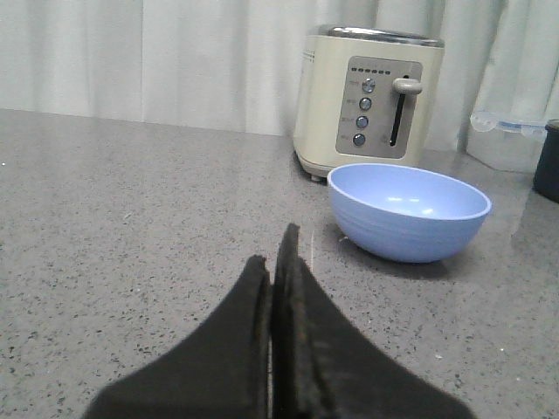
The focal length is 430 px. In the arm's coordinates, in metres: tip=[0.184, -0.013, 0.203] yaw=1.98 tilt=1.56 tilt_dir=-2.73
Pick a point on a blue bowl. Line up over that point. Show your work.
Blue bowl: at (389, 211)
Going straight down, the gripper lands: below the picture
Offset right in the picture ≈ 0.084 m
Offset up in the picture ≈ 0.187 m
Picture right, in the arm's axes = (cos(yaw), sin(yaw)) = (cos(1.98), sin(1.98)) = (-0.398, 0.917)
Picture up, in the arm's axes = (-sin(yaw), cos(yaw)) = (-0.917, -0.398)
Move = offset right · picture right + offset up · picture up = 0.084 · (-0.398, 0.917) + 0.187 · (-0.917, -0.398) = (-0.205, 0.003) m
Target = tip + move = (0.184, -0.013) + (-0.205, 0.003) = (-0.021, -0.010) m
Length of the move = √((-0.205)² + 0.003²) = 0.205 m
Lined up to begin with (within 0.02 m)? 0.205 ≥ 0.02, so no
